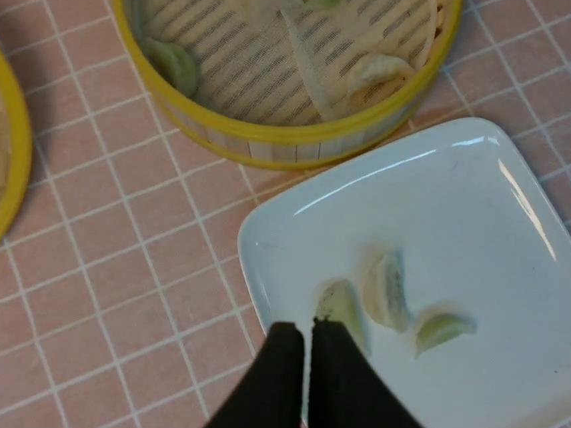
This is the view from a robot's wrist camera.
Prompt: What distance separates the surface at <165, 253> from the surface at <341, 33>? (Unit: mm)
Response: 223 millimeters

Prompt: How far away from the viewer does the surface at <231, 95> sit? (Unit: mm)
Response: 469 millimeters

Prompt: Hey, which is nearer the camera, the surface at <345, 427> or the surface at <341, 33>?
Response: the surface at <345, 427>

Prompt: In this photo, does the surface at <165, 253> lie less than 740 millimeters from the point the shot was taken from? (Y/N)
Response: Y

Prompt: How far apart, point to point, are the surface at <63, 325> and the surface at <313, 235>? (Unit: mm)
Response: 200 millimeters

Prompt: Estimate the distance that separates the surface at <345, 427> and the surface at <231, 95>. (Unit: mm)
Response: 412 millimeters

